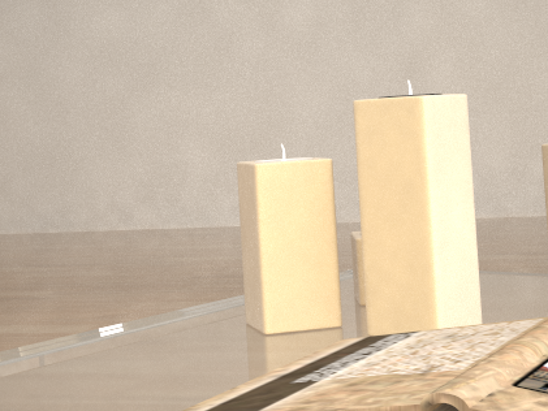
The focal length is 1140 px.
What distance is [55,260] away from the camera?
382 cm

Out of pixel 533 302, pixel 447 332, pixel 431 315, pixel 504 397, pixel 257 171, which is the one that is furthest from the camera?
pixel 533 302

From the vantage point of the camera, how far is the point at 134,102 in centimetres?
476

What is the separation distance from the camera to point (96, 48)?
4.78m

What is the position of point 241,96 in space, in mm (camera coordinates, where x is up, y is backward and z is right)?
(446, -4637, -133)

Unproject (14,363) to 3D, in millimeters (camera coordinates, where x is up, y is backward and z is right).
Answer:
(-117, -871, -194)

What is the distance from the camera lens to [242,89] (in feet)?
15.2

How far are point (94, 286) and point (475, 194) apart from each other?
6.03ft

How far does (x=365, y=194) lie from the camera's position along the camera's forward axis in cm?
88

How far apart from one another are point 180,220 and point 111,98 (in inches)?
23.3

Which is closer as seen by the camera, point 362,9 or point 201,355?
point 201,355

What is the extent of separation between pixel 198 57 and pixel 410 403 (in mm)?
4260

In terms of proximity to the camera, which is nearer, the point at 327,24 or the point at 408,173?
the point at 408,173

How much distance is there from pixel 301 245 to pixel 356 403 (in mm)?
428

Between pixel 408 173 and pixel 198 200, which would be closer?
pixel 408 173

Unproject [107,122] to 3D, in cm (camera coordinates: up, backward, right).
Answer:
(35, -480, -70)

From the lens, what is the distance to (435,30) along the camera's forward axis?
14.5 ft

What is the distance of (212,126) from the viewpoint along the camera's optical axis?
4.68 metres

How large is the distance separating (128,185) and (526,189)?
1628mm

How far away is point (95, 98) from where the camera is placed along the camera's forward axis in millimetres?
4799

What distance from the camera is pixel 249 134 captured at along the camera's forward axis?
15.2 feet

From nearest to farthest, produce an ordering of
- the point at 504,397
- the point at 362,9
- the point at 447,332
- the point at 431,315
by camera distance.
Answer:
the point at 504,397 < the point at 447,332 < the point at 431,315 < the point at 362,9

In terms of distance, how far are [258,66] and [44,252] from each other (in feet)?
3.84
